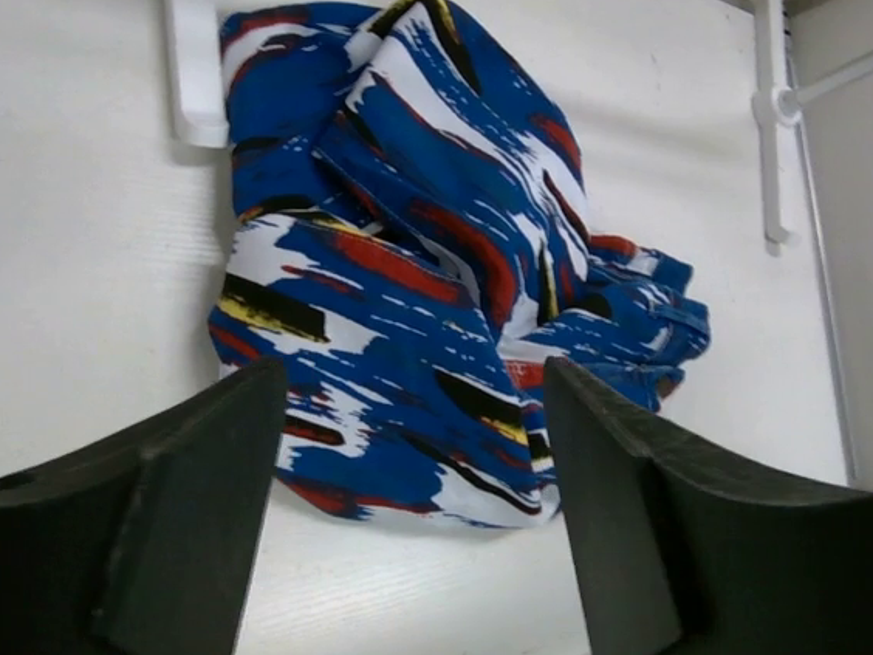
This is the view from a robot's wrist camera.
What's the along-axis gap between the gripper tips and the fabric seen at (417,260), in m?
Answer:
0.180 metres ahead.
